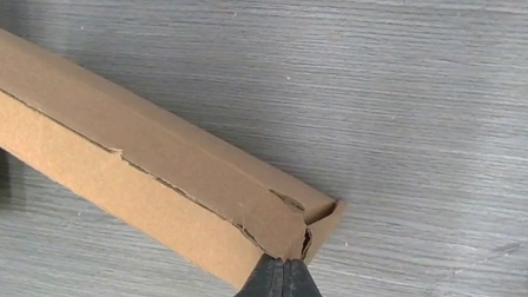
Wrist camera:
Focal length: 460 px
Give the horizontal offset in the image from the fingertips to the cardboard located at (166, 177). Report lengths in centimetres. Digits only. Positive means right.
-4.0
how far do I still have to push forward to be even with the cardboard located at (166, 177)
Report lengths in centimetres. Digits only.
2.9
